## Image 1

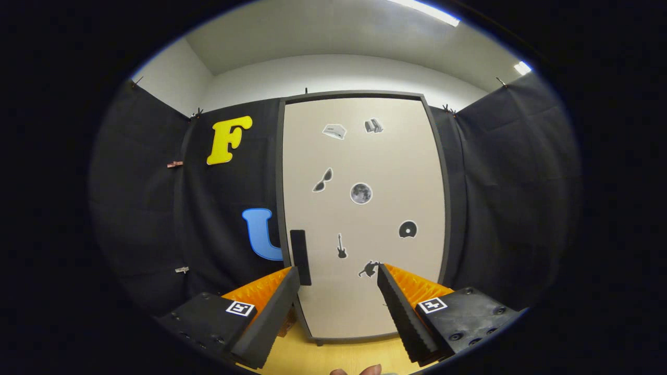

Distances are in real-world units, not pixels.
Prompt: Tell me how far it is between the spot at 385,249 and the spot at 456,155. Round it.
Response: It comes to 106 cm.

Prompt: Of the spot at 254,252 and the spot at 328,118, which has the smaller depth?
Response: The spot at 328,118 is closer to the camera.

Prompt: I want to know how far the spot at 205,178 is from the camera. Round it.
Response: About 75 cm from the camera.

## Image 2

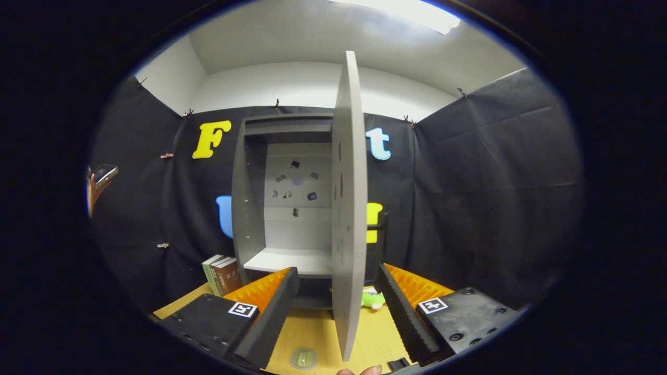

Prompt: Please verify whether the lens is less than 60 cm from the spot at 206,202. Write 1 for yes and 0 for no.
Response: 0

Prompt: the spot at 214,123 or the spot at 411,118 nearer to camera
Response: The spot at 214,123, by the look of it.

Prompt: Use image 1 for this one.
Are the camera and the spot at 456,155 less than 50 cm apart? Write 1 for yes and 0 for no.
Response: 0

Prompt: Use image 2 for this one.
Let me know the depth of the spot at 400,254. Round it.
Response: I'd estimate 125 cm.

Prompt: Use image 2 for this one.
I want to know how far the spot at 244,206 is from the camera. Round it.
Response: 59 cm.

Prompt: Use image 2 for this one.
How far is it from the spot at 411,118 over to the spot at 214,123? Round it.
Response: ~174 cm

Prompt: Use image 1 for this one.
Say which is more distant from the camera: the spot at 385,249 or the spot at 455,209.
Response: Probably the spot at 455,209.

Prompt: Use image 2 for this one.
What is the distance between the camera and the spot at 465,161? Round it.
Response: Roughly 83 cm.

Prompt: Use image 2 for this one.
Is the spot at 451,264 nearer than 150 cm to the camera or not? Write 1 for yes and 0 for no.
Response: 1

